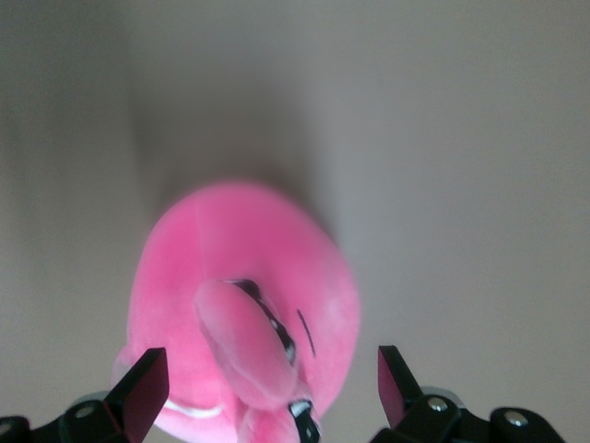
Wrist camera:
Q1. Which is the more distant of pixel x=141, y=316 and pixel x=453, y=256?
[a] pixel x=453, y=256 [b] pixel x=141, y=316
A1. a

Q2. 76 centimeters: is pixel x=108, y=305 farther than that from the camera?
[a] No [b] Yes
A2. a

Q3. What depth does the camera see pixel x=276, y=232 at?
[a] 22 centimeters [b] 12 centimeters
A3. a

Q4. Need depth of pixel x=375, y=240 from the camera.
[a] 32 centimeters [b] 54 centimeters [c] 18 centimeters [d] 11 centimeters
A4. a

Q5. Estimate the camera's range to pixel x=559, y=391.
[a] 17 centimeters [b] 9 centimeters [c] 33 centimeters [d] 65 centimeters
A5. c

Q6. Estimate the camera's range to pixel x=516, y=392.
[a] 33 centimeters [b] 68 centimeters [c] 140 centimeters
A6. a

